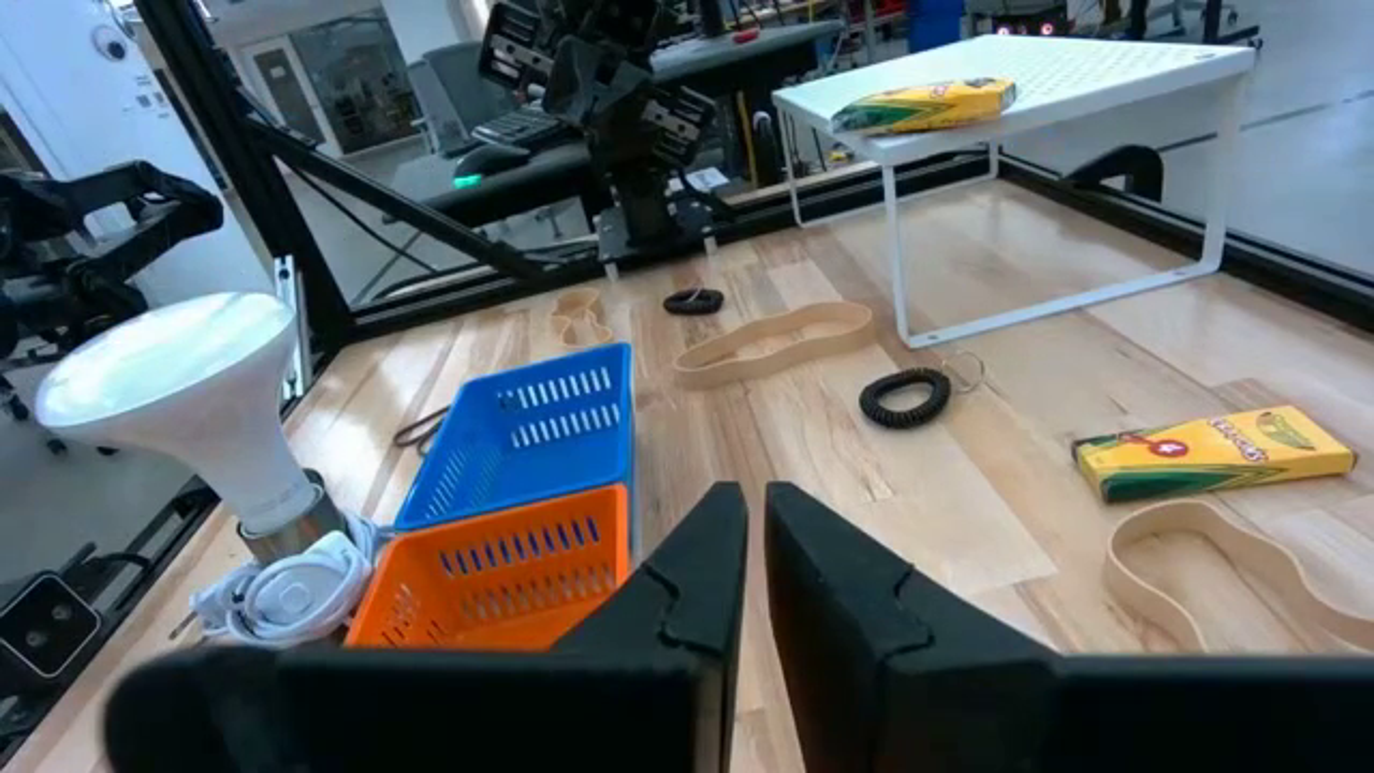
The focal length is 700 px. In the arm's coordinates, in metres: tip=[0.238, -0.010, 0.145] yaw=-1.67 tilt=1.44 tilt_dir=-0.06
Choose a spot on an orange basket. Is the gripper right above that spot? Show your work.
Orange basket: pixel (488, 580)
Where the gripper would land: below the picture
Offset right in the picture ≈ -0.141 m
Offset up in the picture ≈ 0.158 m
Picture right, in the arm's axes = (cos(yaw), sin(yaw)) = (cos(-1.67), sin(-1.67)) = (-0.099, -0.995)
Picture up, in the arm's axes = (-sin(yaw), cos(yaw)) = (0.995, -0.099)
Move = offset right · picture right + offset up · picture up = -0.141 · (-0.099, -0.995) + 0.158 · (0.995, -0.099) = (0.171, 0.125) m
New position = tip + move = (0.238, -0.010) + (0.171, 0.125) = (0.409, 0.115) m
Distance to move = √(0.171² + 0.125²) = 0.212 m
Lined up (within 0.02 m)? 0.212 ≥ 0.02, so no
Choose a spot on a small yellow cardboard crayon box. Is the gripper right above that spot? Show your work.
Small yellow cardboard crayon box: pixel (1256, 447)
Where the gripper would land: below the picture
Offset right in the picture ≈ 0.209 m
Offset up in the picture ≈ 0.171 m
Picture right, in the arm's axes = (cos(yaw), sin(yaw)) = (cos(-1.67), sin(-1.67)) = (-0.099, -0.995)
Picture up, in the arm's axes = (-sin(yaw), cos(yaw)) = (0.995, -0.099)
Move = offset right · picture right + offset up · picture up = 0.209 · (-0.099, -0.995) + 0.171 · (0.995, -0.099) = (0.149, -0.225) m
New position = tip + move = (0.238, -0.010) + (0.149, -0.225) = (0.387, -0.235) m
Distance to move = √(0.149² + (-0.225)²) = 0.270 m
Lined up (within 0.02 m)? 0.270 ≥ 0.02, so no
